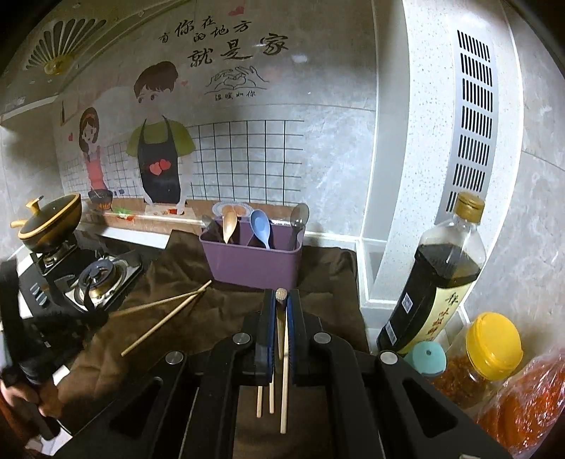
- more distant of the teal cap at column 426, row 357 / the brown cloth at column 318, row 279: The brown cloth.
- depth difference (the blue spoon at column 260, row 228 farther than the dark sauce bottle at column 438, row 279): 23.9 centimetres.
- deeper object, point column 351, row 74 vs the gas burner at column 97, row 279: The gas burner at column 97, row 279.
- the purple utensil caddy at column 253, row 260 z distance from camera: 38.1 centimetres.
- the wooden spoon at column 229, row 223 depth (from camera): 42.7 centimetres.
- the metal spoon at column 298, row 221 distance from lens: 39.9 centimetres.
